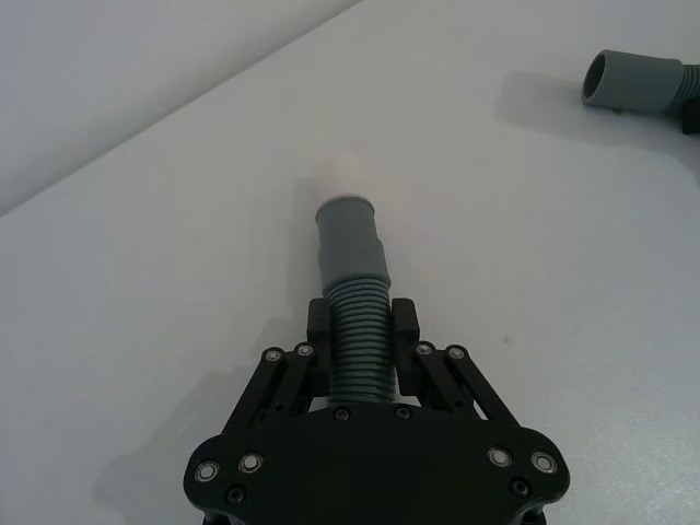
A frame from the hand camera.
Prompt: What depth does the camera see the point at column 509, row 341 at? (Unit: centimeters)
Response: That's 18.4 cm.

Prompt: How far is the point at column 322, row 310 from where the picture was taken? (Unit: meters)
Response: I'd estimate 0.158 m.

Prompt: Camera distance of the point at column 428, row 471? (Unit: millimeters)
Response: Close to 96 mm.

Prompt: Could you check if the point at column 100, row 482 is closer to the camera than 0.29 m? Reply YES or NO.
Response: YES.

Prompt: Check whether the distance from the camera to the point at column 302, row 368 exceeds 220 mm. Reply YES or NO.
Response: NO.

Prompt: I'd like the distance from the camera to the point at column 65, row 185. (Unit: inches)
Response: Its depth is about 7.4 in.

